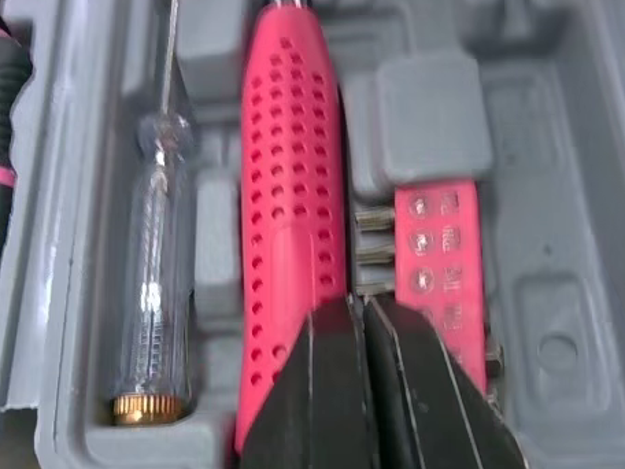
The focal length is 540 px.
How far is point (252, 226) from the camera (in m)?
0.107
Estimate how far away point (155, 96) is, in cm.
12.6
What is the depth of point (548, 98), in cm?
11.9
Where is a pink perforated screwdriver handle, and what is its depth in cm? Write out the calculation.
Position in the image: (291, 114)
Edge pixels: (242, 227), (344, 229)
Size in the image = √((344 - 242)² + (229 - 227)²) = 102 px
Physical size ≈ 2.0 cm
Distance = focal length · physical size / size in the image = 540 · 2.0 / 102 = 10.6 cm
